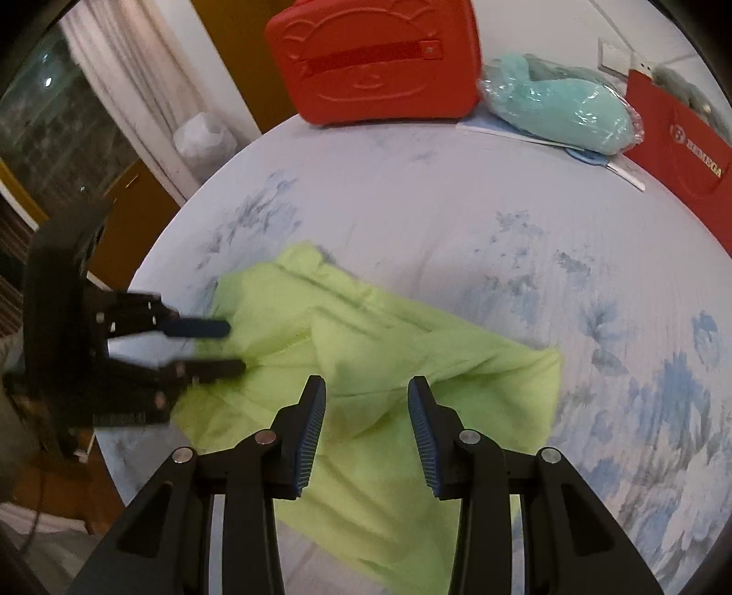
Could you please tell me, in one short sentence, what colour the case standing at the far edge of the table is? The case is red.
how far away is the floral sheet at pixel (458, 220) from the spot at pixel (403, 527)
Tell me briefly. Around 25.2 centimetres, point to point.
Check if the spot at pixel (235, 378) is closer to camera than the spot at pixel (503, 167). yes
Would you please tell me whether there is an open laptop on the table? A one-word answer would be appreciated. No
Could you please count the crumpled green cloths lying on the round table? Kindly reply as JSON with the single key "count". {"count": 1}
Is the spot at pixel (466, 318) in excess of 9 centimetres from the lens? yes
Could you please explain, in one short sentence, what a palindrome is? A palindrome is a word or phrase that reads the same forwards and backwards.
